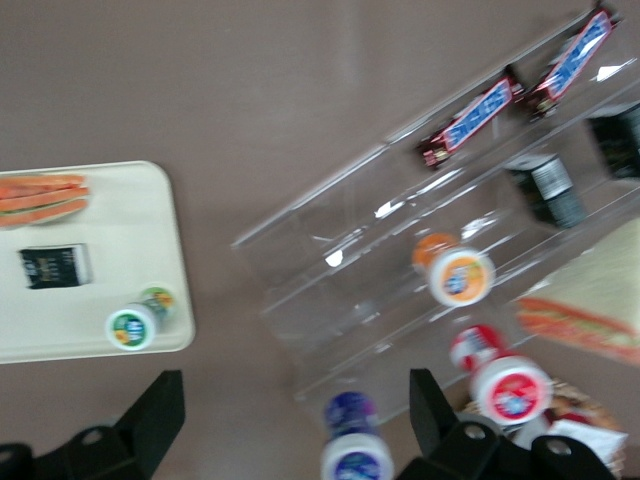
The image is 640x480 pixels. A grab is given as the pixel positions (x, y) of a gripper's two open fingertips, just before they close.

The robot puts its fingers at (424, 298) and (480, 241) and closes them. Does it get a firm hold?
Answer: Yes

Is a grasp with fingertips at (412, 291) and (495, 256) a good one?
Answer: Yes

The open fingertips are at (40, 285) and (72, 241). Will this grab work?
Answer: No

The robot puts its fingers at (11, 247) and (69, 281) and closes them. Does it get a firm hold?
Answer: No

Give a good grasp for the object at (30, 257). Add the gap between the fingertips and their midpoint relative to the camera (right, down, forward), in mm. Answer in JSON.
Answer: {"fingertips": [[56, 236], [67, 290]], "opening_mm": 75, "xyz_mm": [-357, 32, 519]}

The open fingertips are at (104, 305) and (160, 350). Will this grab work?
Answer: Yes

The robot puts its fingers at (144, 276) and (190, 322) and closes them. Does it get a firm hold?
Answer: No

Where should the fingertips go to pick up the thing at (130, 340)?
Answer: [[119, 298], [163, 340]]

